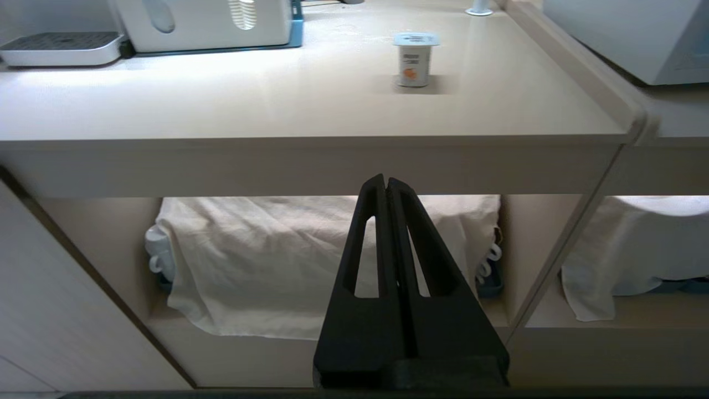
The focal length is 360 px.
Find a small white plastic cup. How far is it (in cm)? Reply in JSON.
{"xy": [414, 42], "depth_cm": 49.3}
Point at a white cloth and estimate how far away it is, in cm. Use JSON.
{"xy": [257, 245], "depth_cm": 76.9}
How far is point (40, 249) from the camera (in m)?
0.584
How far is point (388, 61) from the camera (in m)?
0.598
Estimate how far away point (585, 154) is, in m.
0.454
